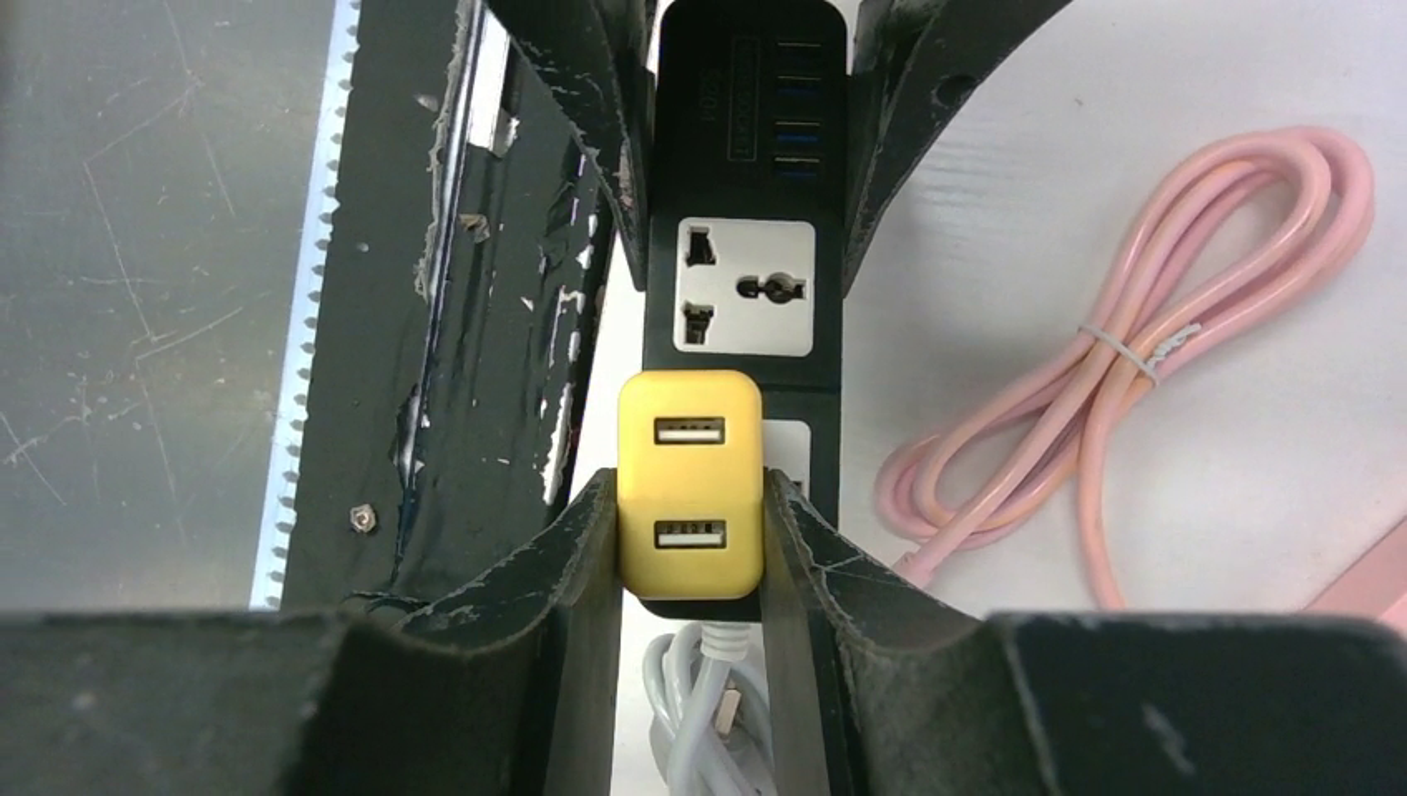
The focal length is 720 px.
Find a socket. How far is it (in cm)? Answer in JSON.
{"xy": [745, 257], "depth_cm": 17.4}
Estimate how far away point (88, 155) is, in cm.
31.4
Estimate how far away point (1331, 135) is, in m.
0.208
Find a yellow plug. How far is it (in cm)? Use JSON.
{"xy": [691, 410], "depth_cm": 12.7}
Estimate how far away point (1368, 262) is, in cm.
22.0
